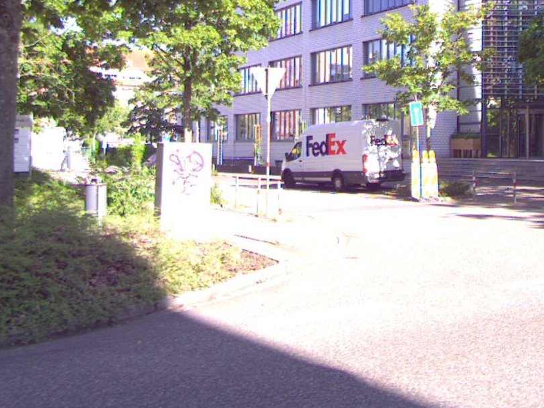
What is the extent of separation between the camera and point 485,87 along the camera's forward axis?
39922mm

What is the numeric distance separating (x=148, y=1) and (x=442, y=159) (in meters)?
22.2

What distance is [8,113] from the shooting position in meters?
7.98

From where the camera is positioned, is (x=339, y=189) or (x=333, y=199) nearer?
(x=333, y=199)

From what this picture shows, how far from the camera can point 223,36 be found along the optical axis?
773 inches

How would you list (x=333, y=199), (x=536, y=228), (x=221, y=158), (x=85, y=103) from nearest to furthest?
(x=536, y=228)
(x=333, y=199)
(x=85, y=103)
(x=221, y=158)

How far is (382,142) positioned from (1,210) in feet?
63.5

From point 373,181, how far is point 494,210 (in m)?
12.1

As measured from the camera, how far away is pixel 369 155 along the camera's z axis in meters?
25.1

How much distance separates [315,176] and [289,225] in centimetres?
1857

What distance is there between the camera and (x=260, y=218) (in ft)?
42.7

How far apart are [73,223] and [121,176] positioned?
584 centimetres

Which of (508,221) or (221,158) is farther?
(221,158)

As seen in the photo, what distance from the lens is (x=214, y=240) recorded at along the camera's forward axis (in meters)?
8.62

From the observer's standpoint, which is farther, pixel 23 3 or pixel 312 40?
pixel 312 40

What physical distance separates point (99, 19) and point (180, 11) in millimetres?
2488

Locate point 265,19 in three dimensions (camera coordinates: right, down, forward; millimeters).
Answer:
(-204, -5468, 19944)

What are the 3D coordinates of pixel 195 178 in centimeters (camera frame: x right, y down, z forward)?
(-112, -38, 980)

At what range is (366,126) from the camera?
2509 centimetres

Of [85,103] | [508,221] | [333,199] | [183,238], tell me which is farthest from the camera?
[85,103]

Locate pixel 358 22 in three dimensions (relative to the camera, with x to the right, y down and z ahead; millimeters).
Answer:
(5078, -10195, 37907)

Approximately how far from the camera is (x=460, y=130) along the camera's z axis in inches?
1310

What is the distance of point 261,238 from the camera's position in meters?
10.0
